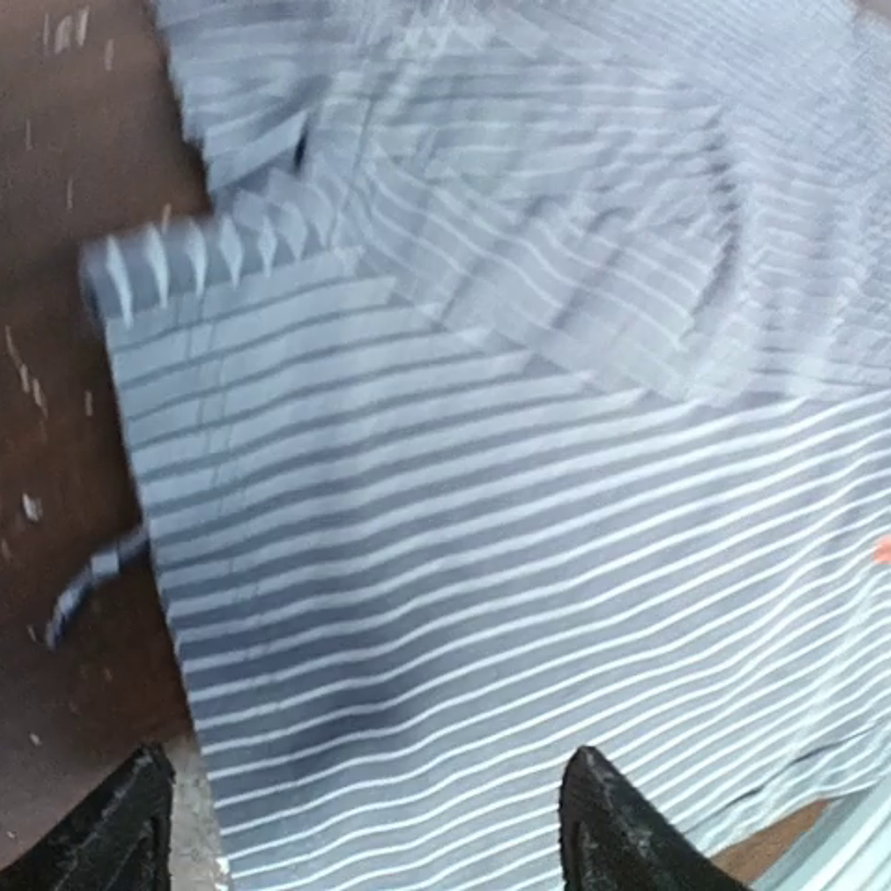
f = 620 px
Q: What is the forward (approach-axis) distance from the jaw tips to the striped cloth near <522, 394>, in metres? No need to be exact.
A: 0.07 metres
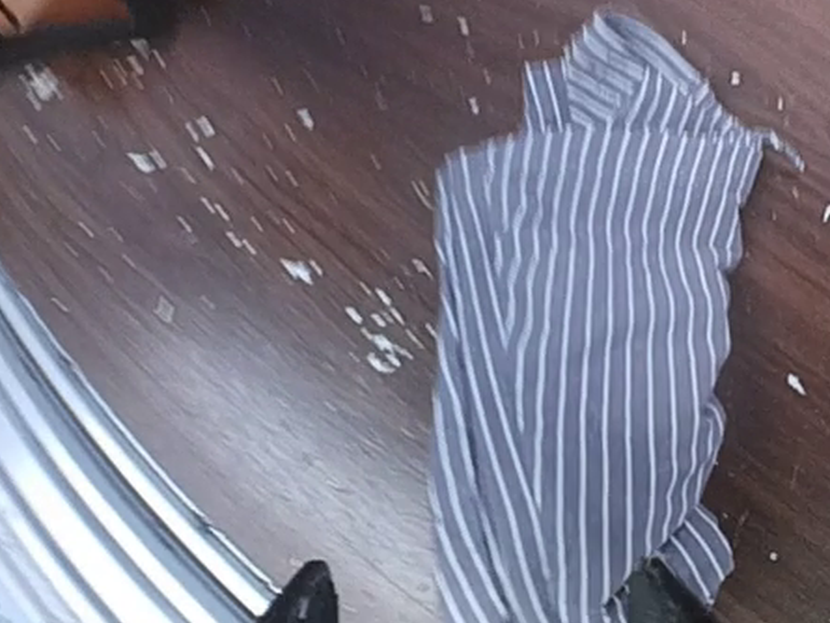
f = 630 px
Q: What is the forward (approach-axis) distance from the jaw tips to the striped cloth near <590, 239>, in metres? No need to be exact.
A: 0.13 metres
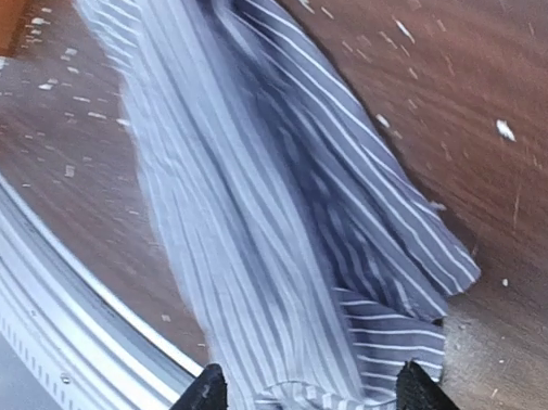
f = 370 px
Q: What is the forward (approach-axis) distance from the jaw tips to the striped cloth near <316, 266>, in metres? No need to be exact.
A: 0.06 metres
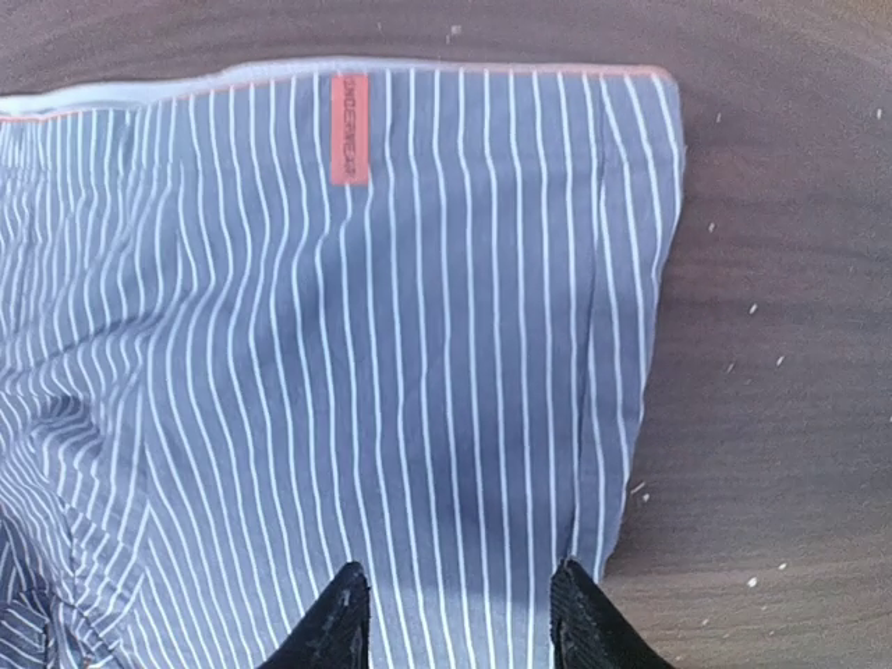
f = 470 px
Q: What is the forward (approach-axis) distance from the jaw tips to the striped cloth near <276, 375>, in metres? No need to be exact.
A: 0.04 metres
